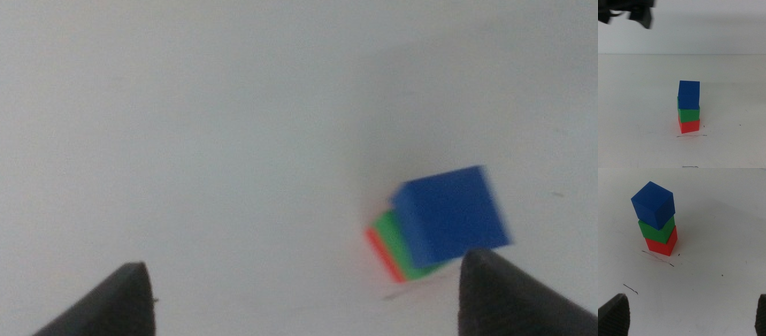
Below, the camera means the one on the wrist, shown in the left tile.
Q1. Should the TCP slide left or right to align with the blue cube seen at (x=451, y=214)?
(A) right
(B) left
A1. A

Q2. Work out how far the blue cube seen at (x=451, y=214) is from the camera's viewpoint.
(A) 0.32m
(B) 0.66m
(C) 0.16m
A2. A

